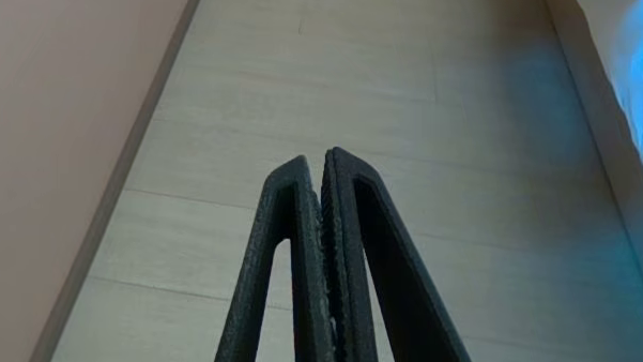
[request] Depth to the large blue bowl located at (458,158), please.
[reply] I don't see a large blue bowl.
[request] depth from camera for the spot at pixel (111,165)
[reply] 3.5 ft
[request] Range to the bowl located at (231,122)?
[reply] I can't spot any bowl.
